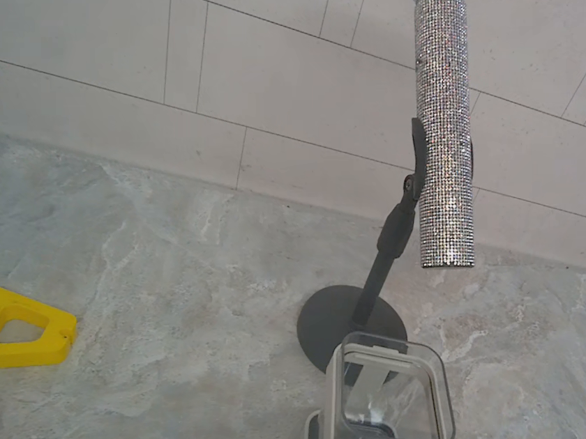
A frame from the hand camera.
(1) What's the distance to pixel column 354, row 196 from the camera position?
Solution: about 634 mm
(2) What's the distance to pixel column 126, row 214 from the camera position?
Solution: about 530 mm
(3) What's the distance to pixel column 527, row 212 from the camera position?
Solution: about 634 mm
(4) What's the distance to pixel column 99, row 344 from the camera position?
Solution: about 404 mm
